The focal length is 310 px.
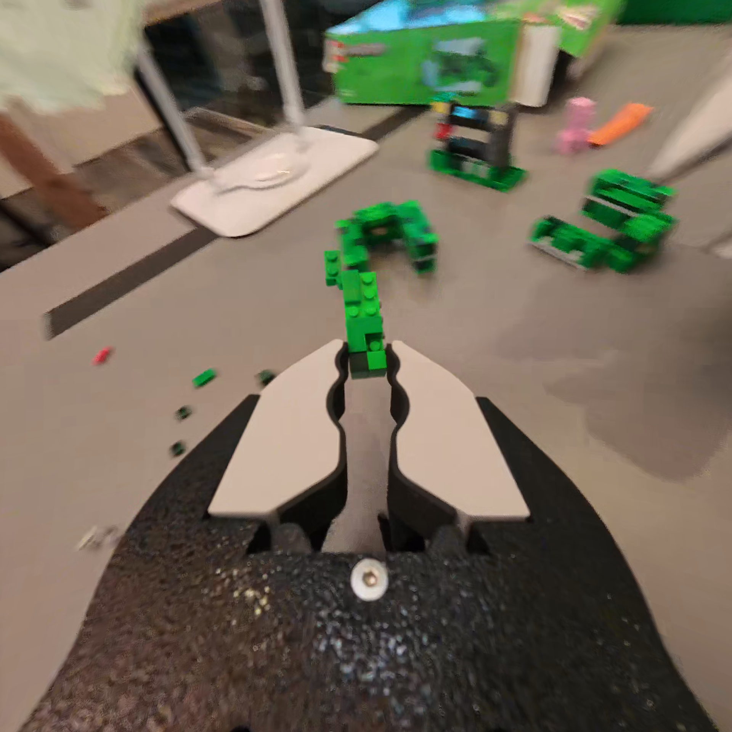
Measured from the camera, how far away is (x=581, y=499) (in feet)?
0.216

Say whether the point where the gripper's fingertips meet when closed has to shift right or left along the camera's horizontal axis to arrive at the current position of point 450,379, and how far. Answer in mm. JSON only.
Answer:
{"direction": "right", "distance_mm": 27}

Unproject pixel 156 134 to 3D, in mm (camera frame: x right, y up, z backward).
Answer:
(-1883, 2075, -2756)

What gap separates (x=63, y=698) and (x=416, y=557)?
52 mm

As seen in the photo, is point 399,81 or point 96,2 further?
point 399,81

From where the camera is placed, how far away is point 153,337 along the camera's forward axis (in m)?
0.259

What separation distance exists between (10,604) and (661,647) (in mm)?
271

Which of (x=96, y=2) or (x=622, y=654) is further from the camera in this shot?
(x=96, y=2)

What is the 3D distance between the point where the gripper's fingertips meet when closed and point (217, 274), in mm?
222

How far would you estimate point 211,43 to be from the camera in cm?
267.5

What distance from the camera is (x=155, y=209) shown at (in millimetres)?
394

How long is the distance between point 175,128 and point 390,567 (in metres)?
0.432

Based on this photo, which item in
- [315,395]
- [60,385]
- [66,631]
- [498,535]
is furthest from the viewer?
[60,385]

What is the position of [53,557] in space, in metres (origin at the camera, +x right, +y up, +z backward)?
(-0.174, -0.107, -0.171)

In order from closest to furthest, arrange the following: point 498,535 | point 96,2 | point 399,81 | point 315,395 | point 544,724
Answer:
point 544,724
point 498,535
point 315,395
point 96,2
point 399,81

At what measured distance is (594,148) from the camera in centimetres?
30.6

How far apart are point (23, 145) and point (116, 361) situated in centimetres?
224.0

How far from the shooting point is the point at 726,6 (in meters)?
0.401

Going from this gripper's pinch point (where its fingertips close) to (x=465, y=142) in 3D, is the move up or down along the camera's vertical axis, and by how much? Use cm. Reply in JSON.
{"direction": "up", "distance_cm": 21.2}

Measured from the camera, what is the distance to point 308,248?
0.962 feet

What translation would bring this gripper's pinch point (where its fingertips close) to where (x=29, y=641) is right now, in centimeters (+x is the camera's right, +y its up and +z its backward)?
(-16.5, -14.4, -0.6)

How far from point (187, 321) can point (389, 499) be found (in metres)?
0.253

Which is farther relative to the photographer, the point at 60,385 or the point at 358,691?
the point at 60,385

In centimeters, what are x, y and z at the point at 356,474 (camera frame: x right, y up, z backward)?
(-0.5, -6.0, -17.0)

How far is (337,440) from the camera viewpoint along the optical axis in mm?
79

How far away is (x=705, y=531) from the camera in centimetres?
13.3

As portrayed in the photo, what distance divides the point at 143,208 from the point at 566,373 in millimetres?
508
